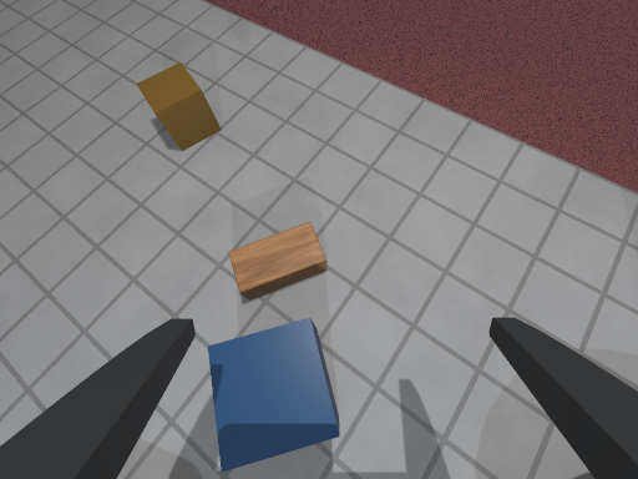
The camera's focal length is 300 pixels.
With respect to the gripper tips, the lateral displacement of the block located at (180, 106) is 12.5 cm left.
Considering the block located at (271, 393) and the block located at (278, 261), the one nearest the gripper tips turns out to be the block located at (271, 393).
The approach-axis offset between the TCP and the block located at (180, 106) is 19.3 cm.
The side of the gripper that point (228, 382) is on is the left.
For the jaws to reach point (224, 452), they need to travel 5.2 cm left, 8.5 cm down and 1.6 cm forward.
Ignoring sideways offset, point (297, 232) is ahead of the fingertips along the gripper's pointing direction by 12.4 cm.
